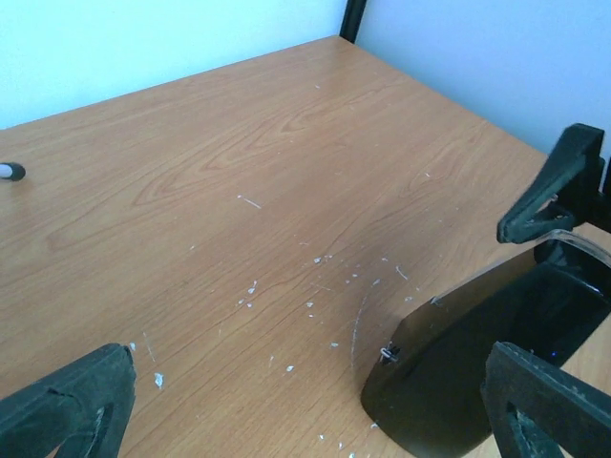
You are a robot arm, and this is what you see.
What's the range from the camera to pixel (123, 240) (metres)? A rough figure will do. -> Around 0.38 m.
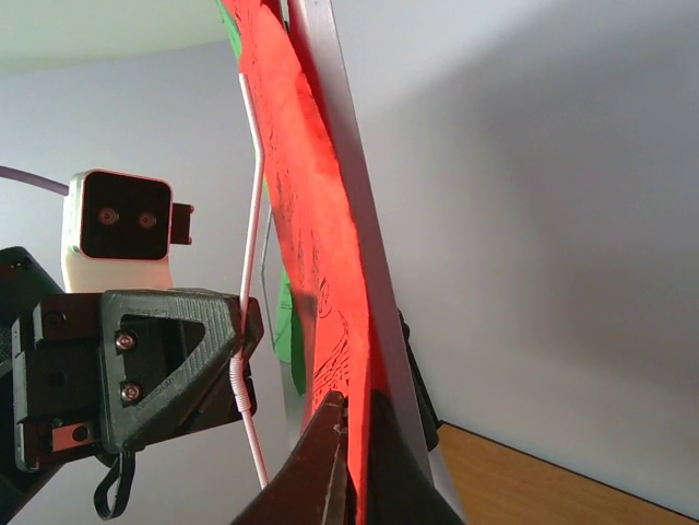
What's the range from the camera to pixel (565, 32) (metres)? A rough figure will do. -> Around 0.50 m.
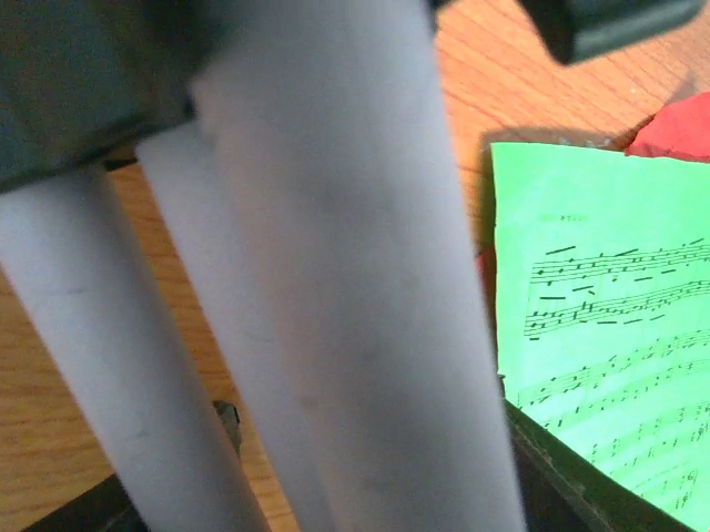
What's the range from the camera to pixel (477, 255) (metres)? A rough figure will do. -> Around 0.13 m.
